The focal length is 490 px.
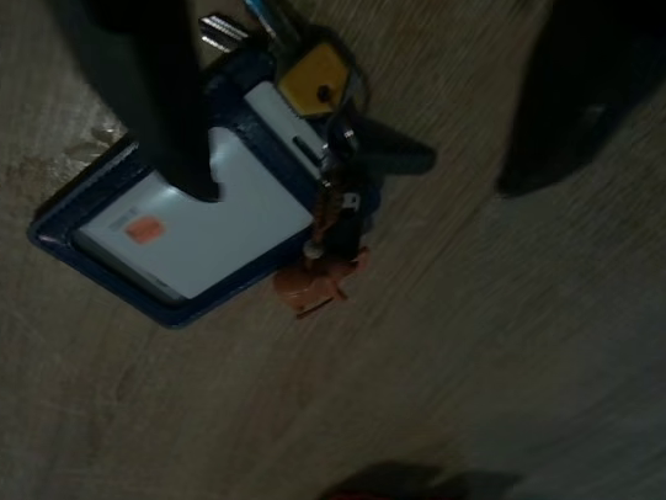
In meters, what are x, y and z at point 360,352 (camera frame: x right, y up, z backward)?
(0.014, -0.054, -0.255)

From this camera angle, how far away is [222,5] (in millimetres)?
140

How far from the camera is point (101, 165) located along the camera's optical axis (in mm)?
164

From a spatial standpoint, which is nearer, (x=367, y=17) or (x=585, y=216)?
(x=367, y=17)

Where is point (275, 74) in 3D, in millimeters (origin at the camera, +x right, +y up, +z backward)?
(-18, 54, -150)

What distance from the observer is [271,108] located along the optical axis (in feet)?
0.519

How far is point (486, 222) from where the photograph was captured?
207 mm

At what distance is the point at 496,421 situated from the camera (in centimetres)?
31.7

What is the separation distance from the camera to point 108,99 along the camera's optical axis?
0.239 feet

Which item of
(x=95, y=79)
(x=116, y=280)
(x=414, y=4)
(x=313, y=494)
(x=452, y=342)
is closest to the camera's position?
(x=95, y=79)

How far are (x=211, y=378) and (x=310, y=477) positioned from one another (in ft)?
0.444

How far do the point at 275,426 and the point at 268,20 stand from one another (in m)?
0.233

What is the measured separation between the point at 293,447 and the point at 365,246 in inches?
6.77

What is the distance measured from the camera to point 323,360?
256 mm

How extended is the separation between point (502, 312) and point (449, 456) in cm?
15.1

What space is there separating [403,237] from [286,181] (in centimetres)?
5.8

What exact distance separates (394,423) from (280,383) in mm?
85

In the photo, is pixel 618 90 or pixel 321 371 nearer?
pixel 618 90

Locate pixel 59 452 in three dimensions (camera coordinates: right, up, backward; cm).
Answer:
(-16.7, -12.4, -29.0)

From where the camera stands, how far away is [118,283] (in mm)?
198

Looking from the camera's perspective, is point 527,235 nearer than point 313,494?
Yes

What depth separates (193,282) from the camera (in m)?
0.206

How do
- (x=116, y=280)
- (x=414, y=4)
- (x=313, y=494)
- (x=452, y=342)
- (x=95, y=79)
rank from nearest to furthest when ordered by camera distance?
(x=95, y=79) < (x=414, y=4) < (x=116, y=280) < (x=452, y=342) < (x=313, y=494)
